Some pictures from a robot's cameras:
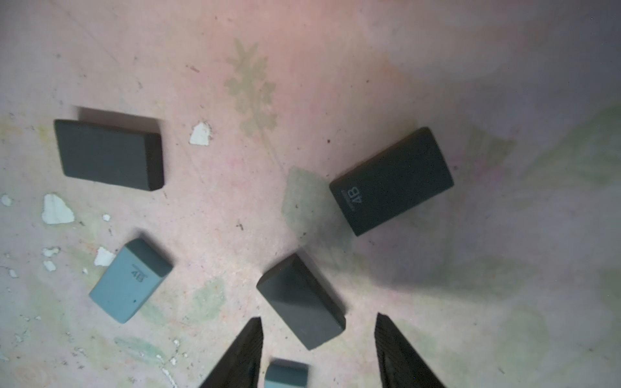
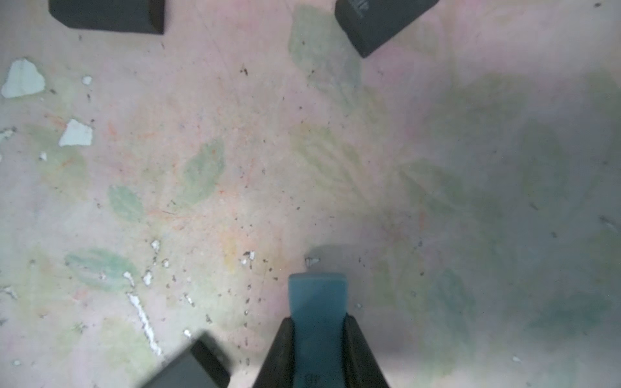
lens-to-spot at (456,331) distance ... 4.3 inches
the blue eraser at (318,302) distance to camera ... 3.4 inches
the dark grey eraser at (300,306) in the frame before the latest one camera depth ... 4.3 inches
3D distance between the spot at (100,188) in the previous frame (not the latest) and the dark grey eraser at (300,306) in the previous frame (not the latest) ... 4.7 inches
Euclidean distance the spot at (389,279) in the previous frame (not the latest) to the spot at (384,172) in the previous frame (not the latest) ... 2.1 inches
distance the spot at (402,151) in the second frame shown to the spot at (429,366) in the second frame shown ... 4.0 inches
